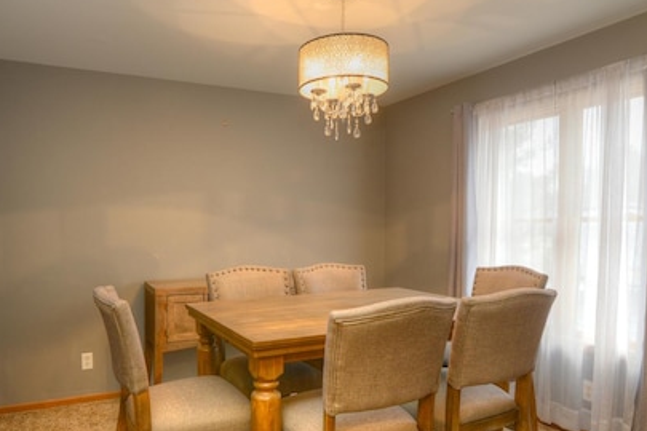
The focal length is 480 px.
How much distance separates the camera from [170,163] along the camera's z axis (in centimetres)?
360

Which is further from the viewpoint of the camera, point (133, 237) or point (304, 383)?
point (133, 237)

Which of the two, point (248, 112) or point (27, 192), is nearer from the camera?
point (27, 192)

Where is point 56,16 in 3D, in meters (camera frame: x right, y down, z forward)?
(-1.44, -1.07, 2.49)

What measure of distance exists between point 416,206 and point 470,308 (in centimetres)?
258

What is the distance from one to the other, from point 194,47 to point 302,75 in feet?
3.65

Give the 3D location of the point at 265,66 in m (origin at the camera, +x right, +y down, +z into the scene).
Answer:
(-0.42, -1.05, 3.42)

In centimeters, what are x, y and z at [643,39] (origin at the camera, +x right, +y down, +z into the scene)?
(167, -93, 280)

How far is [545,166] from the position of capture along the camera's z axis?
3.24 meters

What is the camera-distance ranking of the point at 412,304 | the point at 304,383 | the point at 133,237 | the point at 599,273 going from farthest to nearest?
the point at 133,237 > the point at 599,273 > the point at 304,383 > the point at 412,304

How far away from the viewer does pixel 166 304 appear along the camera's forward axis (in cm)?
314

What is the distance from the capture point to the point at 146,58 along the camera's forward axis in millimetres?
3151

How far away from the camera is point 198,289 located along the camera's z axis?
3.20 metres

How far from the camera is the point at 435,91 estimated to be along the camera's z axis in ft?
13.5

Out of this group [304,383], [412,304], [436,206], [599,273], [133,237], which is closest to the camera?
[412,304]

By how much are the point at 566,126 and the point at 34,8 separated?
3090 millimetres

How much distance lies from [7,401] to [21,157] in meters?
1.67

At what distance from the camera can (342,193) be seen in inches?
175

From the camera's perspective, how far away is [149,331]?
131 inches

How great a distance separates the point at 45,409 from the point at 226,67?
8.92 ft

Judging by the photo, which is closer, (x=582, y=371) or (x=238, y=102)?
(x=582, y=371)

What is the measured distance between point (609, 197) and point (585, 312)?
698mm

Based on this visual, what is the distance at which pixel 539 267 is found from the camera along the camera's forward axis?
324 cm
